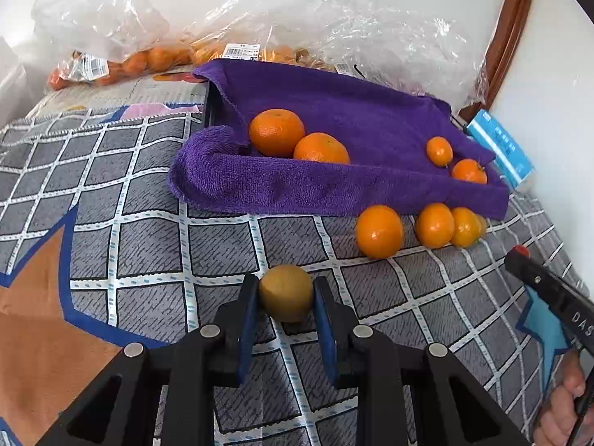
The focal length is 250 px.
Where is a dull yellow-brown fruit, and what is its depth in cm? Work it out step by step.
Pixel: (286, 293)
Edges: (286, 265), (286, 323)
Size in pixels = 323 - 265 = 58 px
Actual size ~ 2.6 cm
Depth = focal length * actual size / size in pixels = 250 * 2.6 / 58 = 11.2 cm
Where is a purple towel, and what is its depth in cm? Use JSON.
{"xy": [329, 185], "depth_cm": 14.9}
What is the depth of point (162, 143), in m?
0.173
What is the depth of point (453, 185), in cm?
17.5
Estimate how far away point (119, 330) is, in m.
0.090
